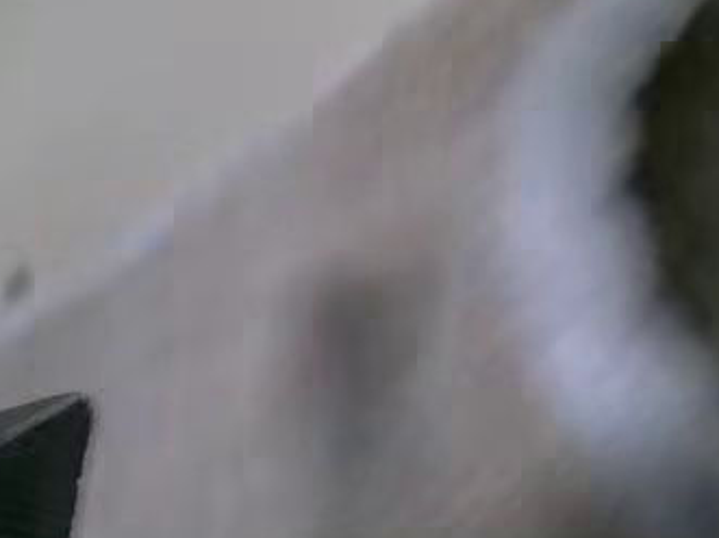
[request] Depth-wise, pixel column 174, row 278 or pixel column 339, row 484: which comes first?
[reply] Looks like pixel column 339, row 484.
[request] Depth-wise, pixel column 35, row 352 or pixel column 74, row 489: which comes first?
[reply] Looks like pixel column 74, row 489.
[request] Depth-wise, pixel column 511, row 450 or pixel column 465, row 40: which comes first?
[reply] Looks like pixel column 511, row 450.
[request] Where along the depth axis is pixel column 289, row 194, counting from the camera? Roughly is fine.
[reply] Close to 0.14 m.
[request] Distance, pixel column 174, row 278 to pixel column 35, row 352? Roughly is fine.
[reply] Looks like 0.06 m.
